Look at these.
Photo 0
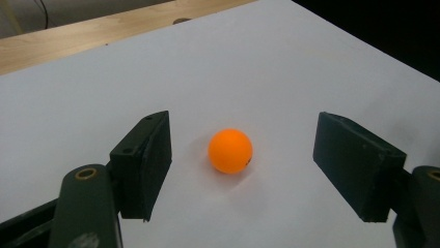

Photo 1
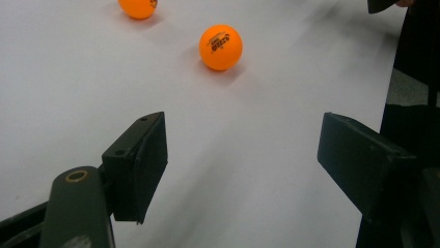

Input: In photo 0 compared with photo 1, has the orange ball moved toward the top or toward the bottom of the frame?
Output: toward the bottom
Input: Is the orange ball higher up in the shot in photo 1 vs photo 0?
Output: yes
